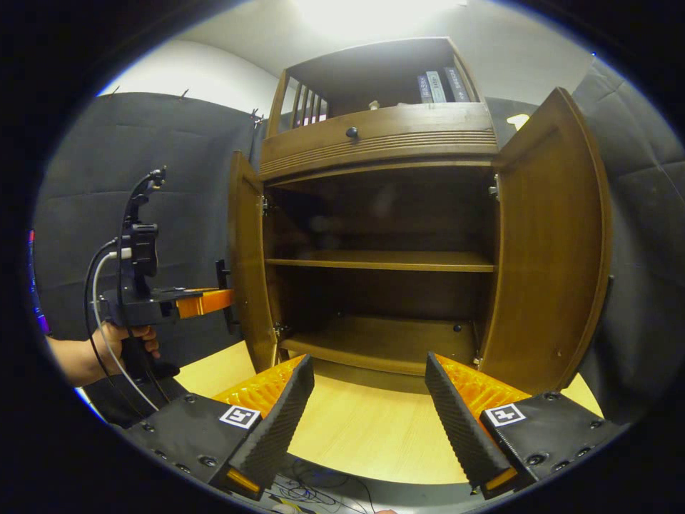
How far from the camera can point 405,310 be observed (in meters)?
0.802

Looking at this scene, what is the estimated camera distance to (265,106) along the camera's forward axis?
1209mm

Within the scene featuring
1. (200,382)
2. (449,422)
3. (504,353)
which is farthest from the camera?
(200,382)

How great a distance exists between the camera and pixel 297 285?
2.342 ft

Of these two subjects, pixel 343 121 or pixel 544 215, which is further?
pixel 343 121

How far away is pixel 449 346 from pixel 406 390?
0.601 ft

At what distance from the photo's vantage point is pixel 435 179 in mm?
494

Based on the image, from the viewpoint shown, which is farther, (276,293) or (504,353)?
(276,293)

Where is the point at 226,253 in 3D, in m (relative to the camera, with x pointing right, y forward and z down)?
(-0.598, 1.074, -0.026)

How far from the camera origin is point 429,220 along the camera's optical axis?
2.246 ft

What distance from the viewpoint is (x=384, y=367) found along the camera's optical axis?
0.495 meters

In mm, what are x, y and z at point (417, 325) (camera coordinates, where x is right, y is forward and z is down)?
(243, 697, 259)

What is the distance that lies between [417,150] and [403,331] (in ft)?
1.893

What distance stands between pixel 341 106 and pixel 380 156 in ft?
2.217

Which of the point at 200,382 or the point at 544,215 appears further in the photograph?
the point at 200,382

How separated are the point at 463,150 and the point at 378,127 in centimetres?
18.1

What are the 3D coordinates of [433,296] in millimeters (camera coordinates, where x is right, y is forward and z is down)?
(318, 749, 158)

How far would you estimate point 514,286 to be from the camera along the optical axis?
25.2 centimetres

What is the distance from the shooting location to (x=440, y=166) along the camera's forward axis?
36.8 cm

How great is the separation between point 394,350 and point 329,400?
9.17 inches

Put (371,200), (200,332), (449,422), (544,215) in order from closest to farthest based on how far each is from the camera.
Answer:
(449,422) < (544,215) < (371,200) < (200,332)

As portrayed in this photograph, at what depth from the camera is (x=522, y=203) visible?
21.8 centimetres

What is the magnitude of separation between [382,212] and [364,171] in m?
0.320
